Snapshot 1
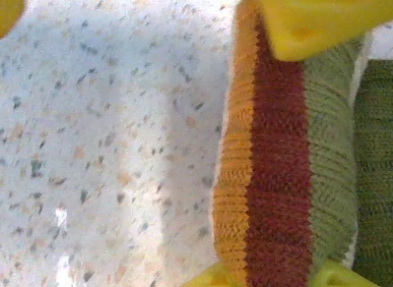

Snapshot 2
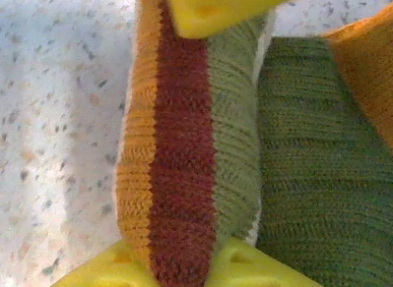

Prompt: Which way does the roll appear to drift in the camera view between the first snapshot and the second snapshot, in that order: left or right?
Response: left

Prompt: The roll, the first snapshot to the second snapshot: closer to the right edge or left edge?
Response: left edge

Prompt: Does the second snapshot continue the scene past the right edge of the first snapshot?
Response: yes

